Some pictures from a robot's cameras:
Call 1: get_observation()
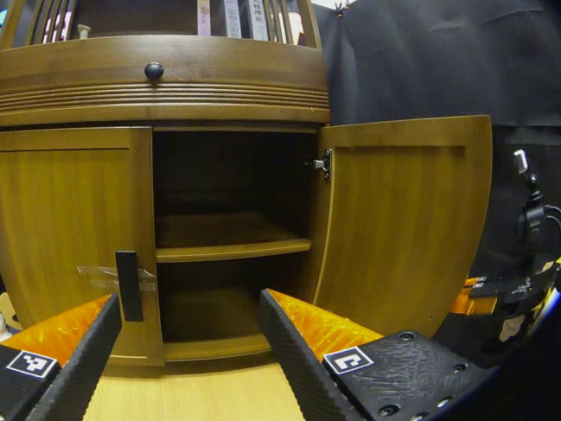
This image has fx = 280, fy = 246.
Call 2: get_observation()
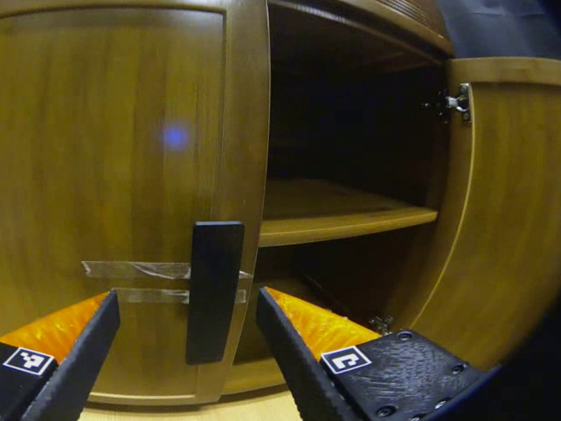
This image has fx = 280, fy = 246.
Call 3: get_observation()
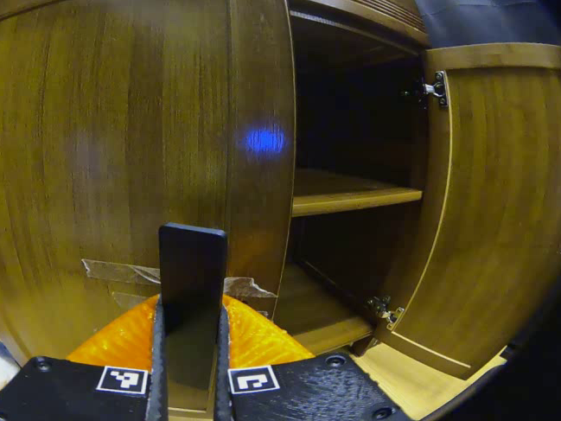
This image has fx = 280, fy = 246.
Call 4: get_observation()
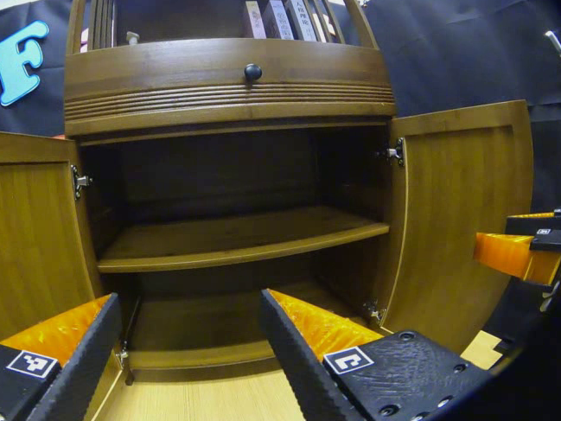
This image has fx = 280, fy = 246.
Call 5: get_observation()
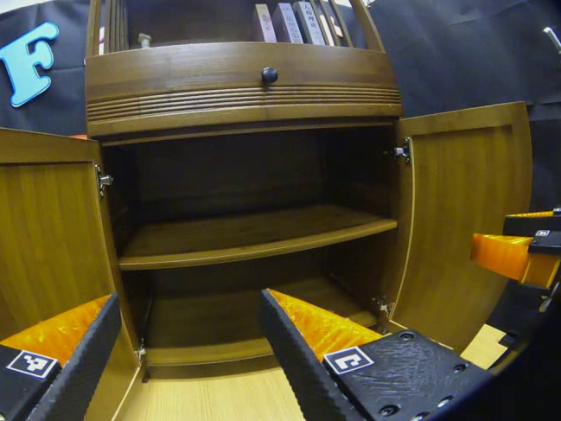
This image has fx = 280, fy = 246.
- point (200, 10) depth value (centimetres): 60
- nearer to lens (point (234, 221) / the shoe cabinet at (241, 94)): shoe cabinet at (241, 94)
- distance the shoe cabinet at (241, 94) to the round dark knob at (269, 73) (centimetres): 6
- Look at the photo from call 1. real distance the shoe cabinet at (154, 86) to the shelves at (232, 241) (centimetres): 30
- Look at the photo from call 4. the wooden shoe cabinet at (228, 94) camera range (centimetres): 34
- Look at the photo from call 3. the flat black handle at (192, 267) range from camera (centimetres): 11
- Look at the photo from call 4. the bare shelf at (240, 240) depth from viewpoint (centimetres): 48
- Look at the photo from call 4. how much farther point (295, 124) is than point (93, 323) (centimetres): 29
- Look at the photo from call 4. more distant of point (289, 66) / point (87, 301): point (289, 66)
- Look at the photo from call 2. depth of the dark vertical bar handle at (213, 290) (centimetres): 17
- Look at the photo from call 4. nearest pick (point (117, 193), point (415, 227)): point (415, 227)
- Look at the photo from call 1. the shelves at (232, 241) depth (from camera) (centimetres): 45
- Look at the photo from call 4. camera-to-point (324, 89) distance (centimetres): 39
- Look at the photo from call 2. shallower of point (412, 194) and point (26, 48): point (26, 48)
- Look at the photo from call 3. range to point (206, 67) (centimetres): 12
